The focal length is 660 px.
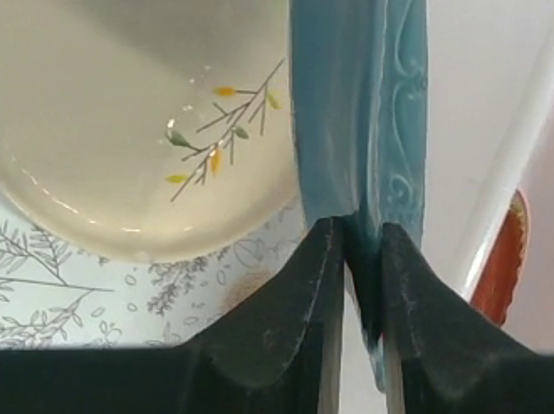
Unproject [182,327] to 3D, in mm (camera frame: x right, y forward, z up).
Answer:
(-50, 370, -64)

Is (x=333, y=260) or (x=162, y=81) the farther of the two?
(x=162, y=81)

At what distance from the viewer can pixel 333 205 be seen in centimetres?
15.1

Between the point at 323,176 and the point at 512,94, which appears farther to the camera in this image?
the point at 512,94

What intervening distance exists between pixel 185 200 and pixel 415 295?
256 mm

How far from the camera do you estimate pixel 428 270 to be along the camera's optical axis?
110mm

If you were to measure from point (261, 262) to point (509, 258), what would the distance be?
227 mm

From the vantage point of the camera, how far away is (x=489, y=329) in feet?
0.278

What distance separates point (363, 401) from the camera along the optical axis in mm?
323

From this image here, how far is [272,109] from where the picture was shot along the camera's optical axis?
1.188ft

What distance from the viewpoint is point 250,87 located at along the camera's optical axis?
1.141 ft

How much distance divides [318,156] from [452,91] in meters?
0.224

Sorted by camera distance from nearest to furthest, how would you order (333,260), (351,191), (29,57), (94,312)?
(333,260)
(351,191)
(29,57)
(94,312)

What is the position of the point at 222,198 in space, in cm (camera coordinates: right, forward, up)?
(-2.8, 35.8, 0.5)

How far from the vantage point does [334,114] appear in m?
0.150

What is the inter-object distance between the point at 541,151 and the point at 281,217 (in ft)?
1.015

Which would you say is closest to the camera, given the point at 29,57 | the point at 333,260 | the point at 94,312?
the point at 333,260

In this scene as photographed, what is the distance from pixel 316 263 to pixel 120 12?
0.211m

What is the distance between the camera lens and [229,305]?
1.275ft

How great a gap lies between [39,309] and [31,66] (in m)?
0.109

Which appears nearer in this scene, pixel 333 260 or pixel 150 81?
pixel 333 260

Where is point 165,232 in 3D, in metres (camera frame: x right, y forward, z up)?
(-0.055, 0.342, -0.012)

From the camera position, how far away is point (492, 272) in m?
0.512
